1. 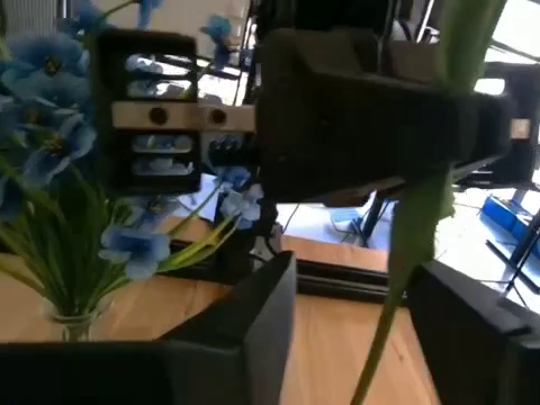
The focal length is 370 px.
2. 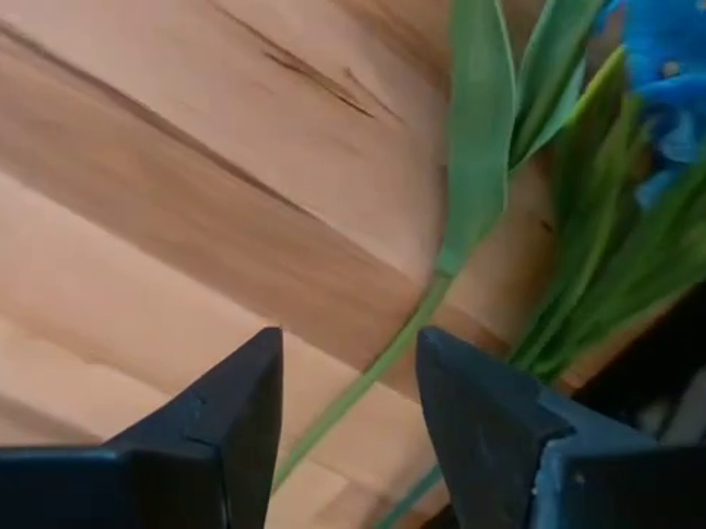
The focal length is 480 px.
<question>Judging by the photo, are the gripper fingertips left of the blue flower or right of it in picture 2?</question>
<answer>left</answer>
